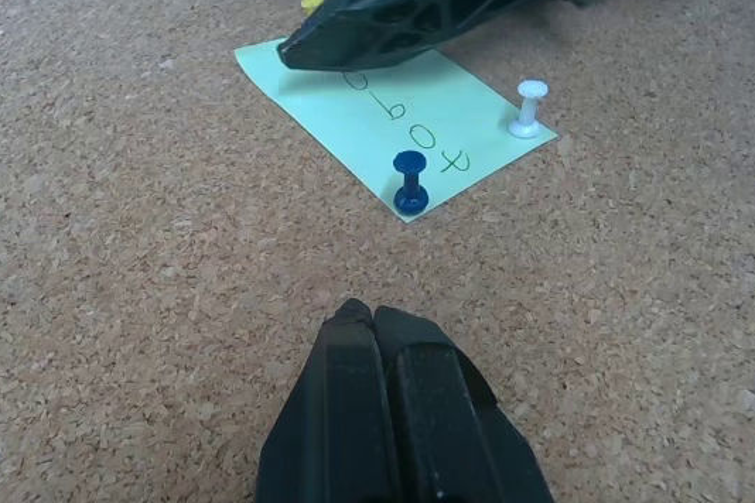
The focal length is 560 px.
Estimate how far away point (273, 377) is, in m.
0.103
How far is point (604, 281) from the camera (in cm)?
11.5
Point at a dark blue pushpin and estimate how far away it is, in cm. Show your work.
Position in the image: (409, 182)
Edges: (410, 150), (410, 215)
Span in the image = 215 - 150 = 65 px
Real span ≈ 1.5 cm
Distance = focal length · real span / span in the image = 560 · 1.5 / 65 = 12.9 cm
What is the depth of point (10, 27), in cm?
17.4
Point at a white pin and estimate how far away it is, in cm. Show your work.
Position in the image: (530, 108)
Edges: (522, 137), (536, 81)
Span in the image = √((536 - 522)² + (137 - 81)²) = 58 px
Real span ≈ 1.4 cm
Distance = focal length · real span / span in the image = 560 · 1.4 / 58 = 13.5 cm
